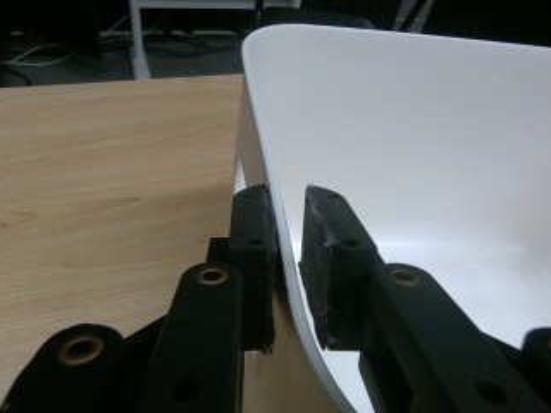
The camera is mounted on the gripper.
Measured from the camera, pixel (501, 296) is 26cm away.
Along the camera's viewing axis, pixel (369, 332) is 8cm out.
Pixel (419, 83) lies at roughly 23cm from the camera.
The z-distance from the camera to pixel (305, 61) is 21cm.
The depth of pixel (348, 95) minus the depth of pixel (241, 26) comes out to -190cm.
